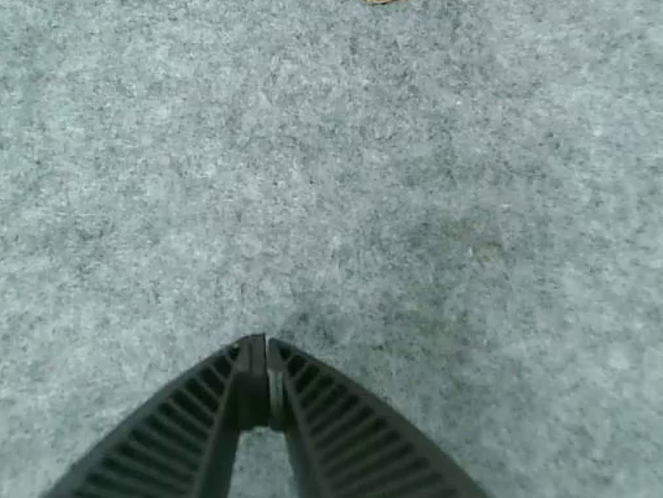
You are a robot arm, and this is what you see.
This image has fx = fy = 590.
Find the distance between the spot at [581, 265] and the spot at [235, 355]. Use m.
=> 0.107m
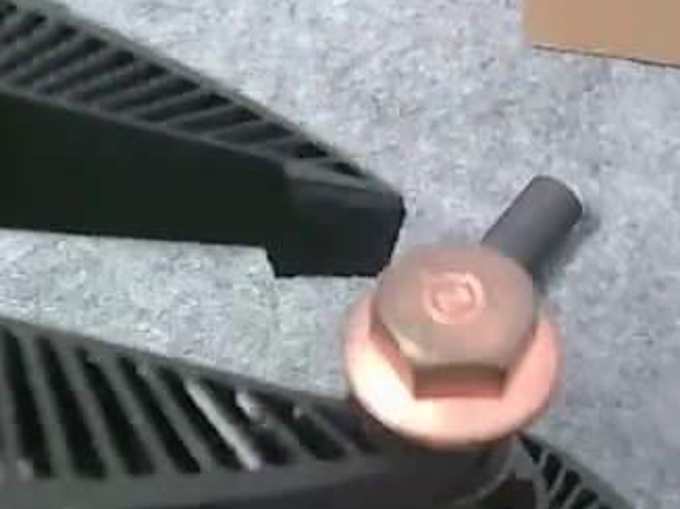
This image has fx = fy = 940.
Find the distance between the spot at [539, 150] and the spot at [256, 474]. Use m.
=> 0.219m
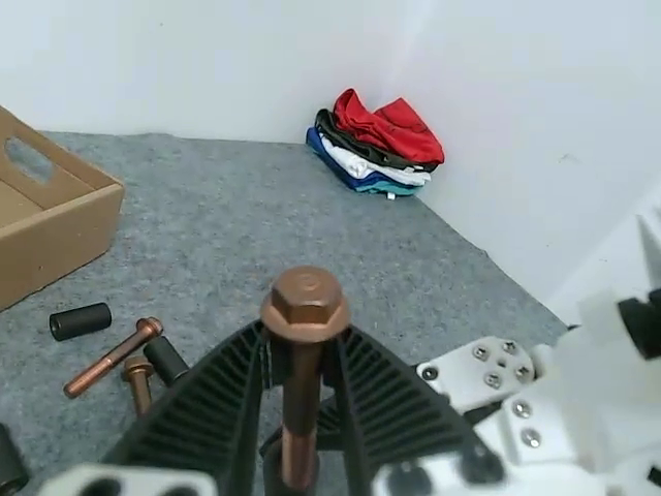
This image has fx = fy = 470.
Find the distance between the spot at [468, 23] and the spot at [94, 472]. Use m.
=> 0.764m
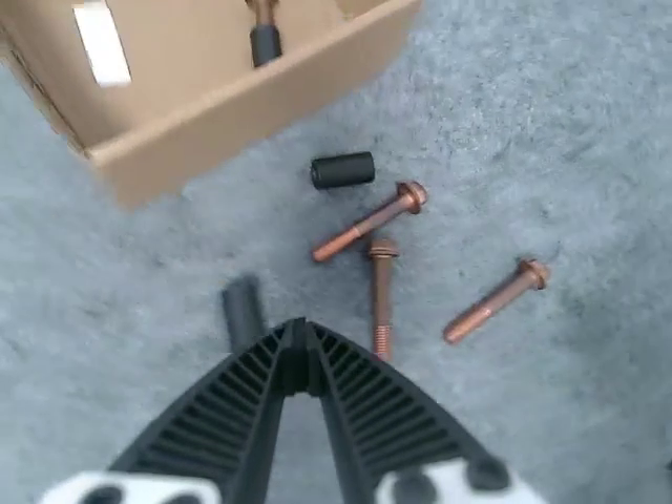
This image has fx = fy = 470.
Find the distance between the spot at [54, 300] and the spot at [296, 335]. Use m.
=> 0.174m
